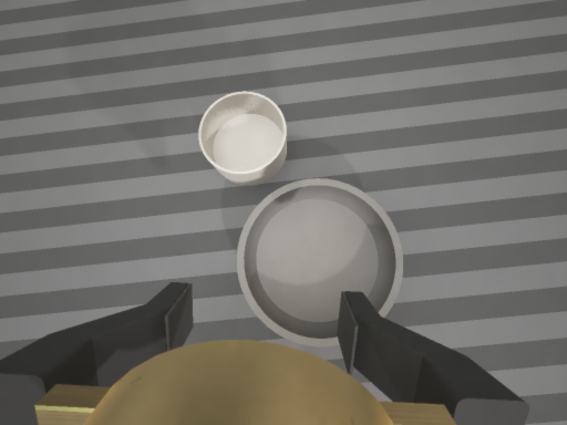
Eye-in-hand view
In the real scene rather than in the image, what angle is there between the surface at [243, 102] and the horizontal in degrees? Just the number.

89

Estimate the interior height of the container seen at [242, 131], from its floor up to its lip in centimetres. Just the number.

2.2

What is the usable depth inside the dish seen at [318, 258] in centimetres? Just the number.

1.6

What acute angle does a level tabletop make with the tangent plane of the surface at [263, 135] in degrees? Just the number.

0

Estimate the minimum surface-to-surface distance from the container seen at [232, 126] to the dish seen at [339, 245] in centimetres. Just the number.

1.4

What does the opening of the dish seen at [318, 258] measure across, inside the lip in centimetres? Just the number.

8.4

